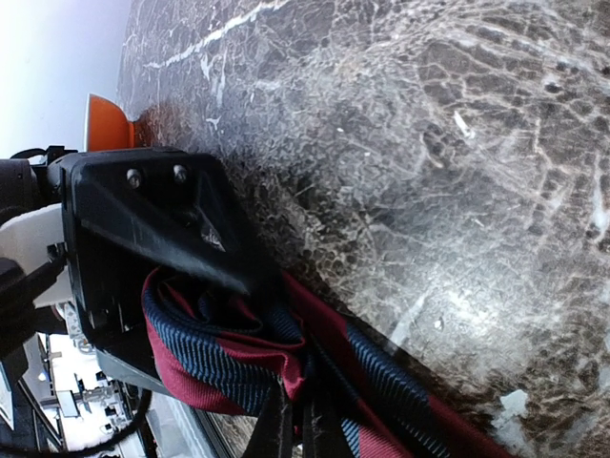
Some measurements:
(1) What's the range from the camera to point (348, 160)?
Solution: 83 mm
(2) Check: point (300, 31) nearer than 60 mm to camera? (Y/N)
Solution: N
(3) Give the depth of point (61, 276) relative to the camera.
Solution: 122 mm
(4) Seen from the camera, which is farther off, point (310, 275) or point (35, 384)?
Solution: point (35, 384)
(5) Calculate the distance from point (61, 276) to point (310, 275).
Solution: 114 mm
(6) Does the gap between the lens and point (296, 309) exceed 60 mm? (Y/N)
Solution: Y
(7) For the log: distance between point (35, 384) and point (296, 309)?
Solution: 3985 mm
